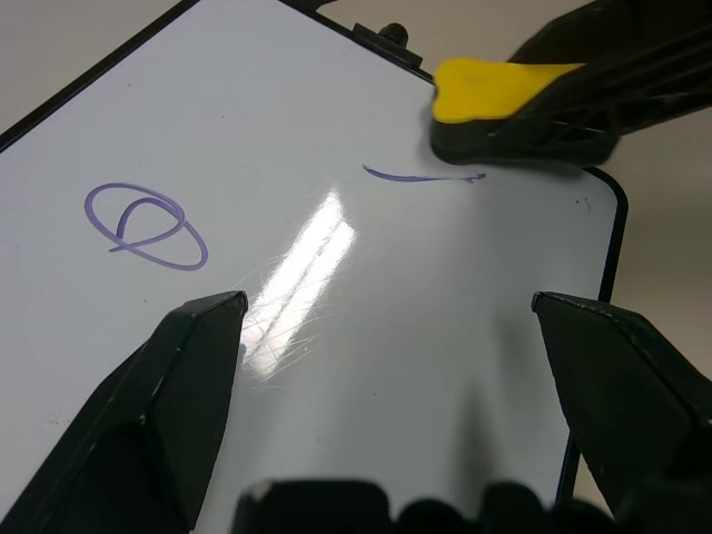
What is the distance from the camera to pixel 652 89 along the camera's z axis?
127 millimetres

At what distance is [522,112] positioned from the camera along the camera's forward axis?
147 mm

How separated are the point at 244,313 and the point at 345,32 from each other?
5.90 inches

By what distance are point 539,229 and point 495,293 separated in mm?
39

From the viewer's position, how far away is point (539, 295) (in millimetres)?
104

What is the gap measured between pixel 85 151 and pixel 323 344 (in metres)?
0.097

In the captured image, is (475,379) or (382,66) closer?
(475,379)

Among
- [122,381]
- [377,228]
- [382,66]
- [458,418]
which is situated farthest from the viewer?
[382,66]

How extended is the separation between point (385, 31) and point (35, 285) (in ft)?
0.569

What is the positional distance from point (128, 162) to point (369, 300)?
89 millimetres

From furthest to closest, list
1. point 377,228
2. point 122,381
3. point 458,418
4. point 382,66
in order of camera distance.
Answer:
point 382,66, point 377,228, point 458,418, point 122,381

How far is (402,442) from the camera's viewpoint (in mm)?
117

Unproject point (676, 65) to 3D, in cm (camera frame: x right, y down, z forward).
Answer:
(8.9, -5.7, 12.1)

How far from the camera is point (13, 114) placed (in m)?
0.139

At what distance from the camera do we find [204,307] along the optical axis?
8.3 centimetres

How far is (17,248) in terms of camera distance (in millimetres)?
119

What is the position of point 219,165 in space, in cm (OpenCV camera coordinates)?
(-4.6, -3.5, 14.7)

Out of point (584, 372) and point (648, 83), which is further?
point (648, 83)

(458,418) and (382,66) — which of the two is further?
(382,66)

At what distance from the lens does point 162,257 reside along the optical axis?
0.128 m

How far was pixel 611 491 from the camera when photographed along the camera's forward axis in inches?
2.93

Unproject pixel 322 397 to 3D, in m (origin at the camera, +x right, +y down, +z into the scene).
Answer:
(-0.009, 0.035, 0.118)
